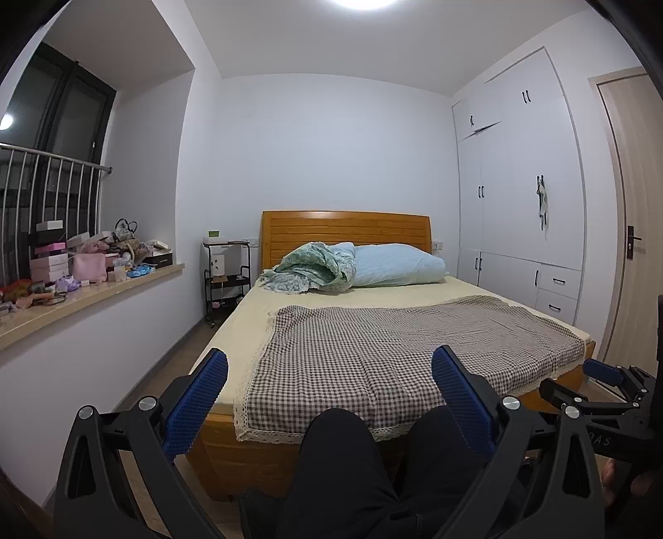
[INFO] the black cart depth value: 7 feet
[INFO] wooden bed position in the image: x=265, y=452
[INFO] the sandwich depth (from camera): no sandwich visible
